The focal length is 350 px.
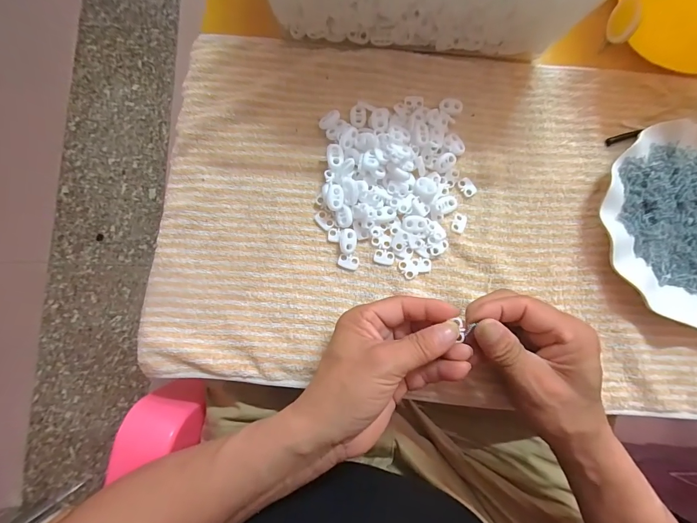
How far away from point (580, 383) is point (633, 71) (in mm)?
326

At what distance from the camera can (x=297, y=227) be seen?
321 millimetres

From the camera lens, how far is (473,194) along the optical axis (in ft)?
1.073

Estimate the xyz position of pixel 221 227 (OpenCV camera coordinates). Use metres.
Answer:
(-0.116, -0.031, 0.318)

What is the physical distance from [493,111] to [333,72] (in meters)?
0.159

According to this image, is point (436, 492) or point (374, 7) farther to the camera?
point (436, 492)

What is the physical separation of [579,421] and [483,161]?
22.7 centimetres

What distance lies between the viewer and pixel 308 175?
12.91 inches

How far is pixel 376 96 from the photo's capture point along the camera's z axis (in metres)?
0.336

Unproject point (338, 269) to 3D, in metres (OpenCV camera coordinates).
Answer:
(-0.009, 0.007, 0.316)

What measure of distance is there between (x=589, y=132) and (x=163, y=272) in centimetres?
41.6

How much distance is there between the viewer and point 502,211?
12.84 inches

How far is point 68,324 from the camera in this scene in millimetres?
778

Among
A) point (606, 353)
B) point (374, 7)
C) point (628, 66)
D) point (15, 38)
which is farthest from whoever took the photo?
point (15, 38)

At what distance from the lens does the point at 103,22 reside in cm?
90.0

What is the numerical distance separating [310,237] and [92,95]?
913 millimetres

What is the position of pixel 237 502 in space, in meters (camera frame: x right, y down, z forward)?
(-0.074, 0.160, 0.233)

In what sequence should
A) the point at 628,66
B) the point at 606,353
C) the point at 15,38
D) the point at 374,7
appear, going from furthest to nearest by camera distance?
the point at 15,38 → the point at 628,66 → the point at 606,353 → the point at 374,7

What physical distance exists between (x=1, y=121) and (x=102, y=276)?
1.165 feet

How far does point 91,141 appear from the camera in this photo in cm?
86.8

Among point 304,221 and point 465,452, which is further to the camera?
point 465,452

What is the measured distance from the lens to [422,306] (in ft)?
0.868
